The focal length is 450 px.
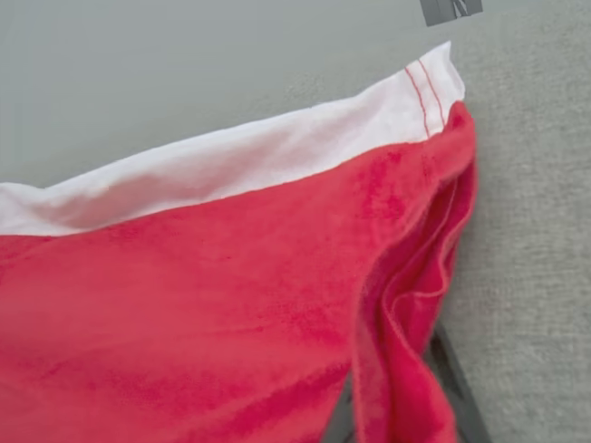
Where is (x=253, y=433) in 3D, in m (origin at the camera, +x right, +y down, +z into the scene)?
(-0.009, 0.045, 0.094)

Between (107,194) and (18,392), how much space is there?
0.264ft

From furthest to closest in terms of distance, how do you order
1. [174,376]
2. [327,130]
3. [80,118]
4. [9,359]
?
[80,118] → [327,130] → [9,359] → [174,376]

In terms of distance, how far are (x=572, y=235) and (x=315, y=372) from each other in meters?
0.07

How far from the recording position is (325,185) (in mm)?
157

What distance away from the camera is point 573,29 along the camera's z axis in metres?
0.18

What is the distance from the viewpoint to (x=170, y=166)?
0.19 metres

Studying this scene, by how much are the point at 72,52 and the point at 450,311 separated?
0.75 m

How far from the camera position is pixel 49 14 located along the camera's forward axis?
69.2cm

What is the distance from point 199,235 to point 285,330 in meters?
0.07

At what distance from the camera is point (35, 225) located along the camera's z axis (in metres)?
0.21

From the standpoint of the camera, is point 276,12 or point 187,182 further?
point 276,12

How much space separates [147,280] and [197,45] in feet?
1.83

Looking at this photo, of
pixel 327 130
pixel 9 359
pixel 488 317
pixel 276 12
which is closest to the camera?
pixel 488 317

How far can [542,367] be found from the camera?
3.08 inches

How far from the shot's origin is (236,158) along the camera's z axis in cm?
18.2

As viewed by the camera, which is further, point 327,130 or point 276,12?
point 276,12

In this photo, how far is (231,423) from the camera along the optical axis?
97 mm

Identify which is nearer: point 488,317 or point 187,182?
point 488,317

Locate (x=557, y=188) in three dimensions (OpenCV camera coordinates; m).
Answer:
(0.070, -0.010, 0.112)

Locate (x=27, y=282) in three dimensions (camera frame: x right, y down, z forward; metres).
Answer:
(-0.094, 0.023, 0.182)

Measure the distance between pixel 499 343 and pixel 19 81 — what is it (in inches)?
33.62

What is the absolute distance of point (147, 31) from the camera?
26.12 inches
